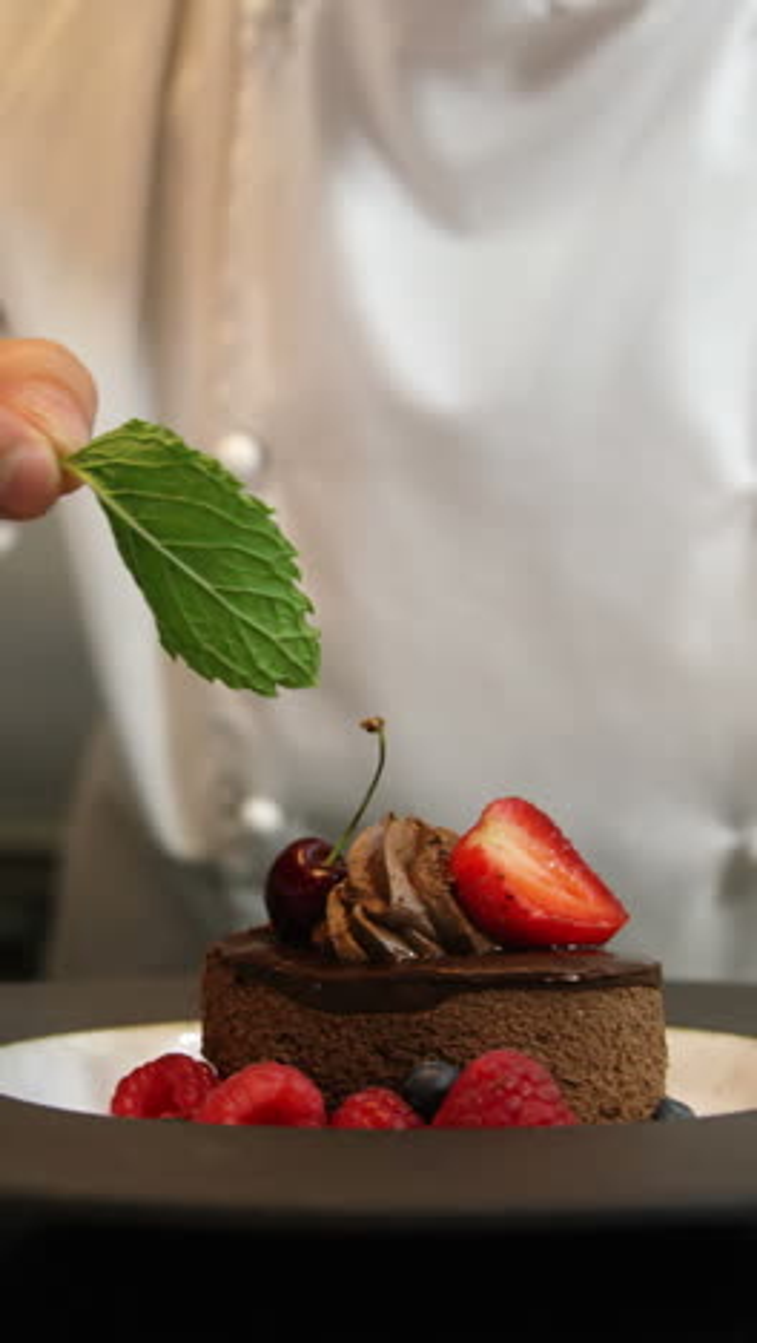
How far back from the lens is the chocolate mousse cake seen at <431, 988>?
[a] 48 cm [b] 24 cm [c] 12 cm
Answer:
a
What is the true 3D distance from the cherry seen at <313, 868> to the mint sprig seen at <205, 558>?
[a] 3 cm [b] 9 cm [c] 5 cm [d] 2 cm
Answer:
b
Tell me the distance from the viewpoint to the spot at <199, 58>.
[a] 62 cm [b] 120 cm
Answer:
a
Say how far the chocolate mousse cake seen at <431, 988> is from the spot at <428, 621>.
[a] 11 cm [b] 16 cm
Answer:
b
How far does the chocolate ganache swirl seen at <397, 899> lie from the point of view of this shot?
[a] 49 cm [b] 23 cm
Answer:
a
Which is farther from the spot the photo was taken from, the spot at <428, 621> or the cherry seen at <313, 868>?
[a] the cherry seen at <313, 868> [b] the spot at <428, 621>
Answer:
b
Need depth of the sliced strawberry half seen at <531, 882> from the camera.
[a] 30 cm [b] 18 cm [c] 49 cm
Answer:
c
